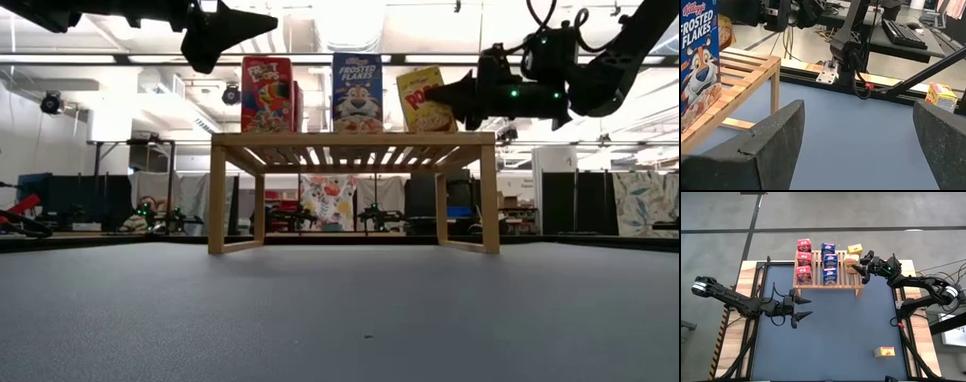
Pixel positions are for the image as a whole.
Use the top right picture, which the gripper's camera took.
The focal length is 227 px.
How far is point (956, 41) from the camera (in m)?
4.482
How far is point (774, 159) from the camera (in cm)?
7.1
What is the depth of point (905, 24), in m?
1.373
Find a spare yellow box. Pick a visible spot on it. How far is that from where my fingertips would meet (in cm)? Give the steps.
Where the fingertips would meet: at (860, 109), depth ≈ 11.0 cm
Spare yellow box: at (941, 95), depth ≈ 47.0 cm
Forward = object depth − fingertip depth = 47.0 − 11.0 = 36.0 cm
Right of the fingertips ≈ 20.3 cm
Down from the fingertips ≈ 3.4 cm
Distance = √(forward² + right² + down²) = √(36.0² + 20.3² + 3.4²) = 41.5 cm
